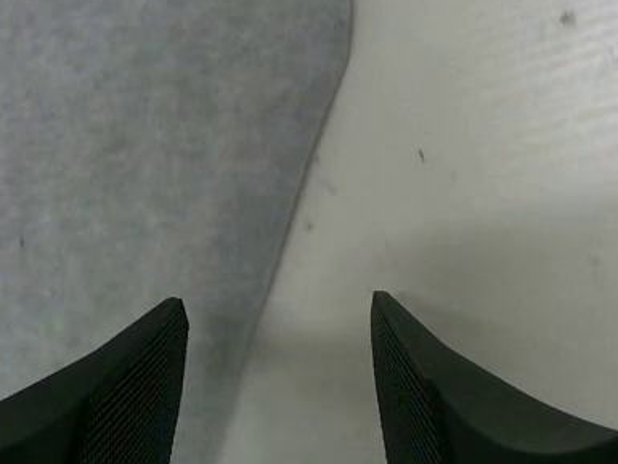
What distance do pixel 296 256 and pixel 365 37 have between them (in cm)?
5.9

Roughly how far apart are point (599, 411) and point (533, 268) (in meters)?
0.04

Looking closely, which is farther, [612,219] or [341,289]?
[341,289]

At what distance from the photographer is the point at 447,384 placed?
91 mm

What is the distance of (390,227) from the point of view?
159mm

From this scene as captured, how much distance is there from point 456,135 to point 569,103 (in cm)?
2.5

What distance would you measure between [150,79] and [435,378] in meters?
0.13

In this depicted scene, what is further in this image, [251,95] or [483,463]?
[251,95]

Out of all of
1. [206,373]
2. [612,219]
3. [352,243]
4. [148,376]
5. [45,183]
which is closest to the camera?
[148,376]

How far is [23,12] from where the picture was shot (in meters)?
0.21

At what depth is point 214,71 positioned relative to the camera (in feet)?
0.58

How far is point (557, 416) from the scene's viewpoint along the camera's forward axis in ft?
0.26

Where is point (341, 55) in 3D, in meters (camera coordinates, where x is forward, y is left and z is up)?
(0.160, -0.008, 0.045)

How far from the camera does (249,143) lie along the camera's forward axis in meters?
0.17

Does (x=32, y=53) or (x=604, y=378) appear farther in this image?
(x=32, y=53)

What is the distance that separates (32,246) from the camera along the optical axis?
214 mm

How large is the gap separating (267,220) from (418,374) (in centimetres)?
8.7

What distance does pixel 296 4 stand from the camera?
165mm

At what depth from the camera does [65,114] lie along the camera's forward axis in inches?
7.99

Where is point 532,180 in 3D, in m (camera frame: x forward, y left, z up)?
(0.144, -0.050, 0.012)

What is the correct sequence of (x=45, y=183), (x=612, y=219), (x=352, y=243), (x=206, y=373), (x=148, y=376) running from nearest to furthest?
(x=148, y=376), (x=612, y=219), (x=352, y=243), (x=206, y=373), (x=45, y=183)

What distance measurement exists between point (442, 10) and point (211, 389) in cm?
12.2

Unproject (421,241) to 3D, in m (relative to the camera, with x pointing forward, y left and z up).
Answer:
(0.156, -0.028, -0.002)
